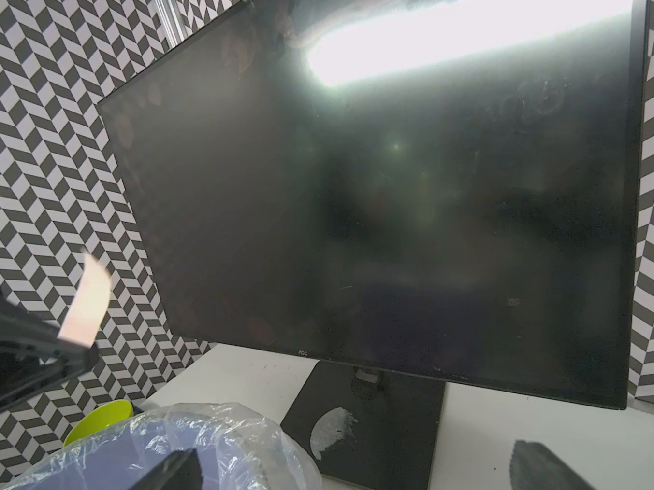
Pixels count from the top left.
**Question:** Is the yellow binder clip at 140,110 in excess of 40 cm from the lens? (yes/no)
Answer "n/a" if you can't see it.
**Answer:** n/a

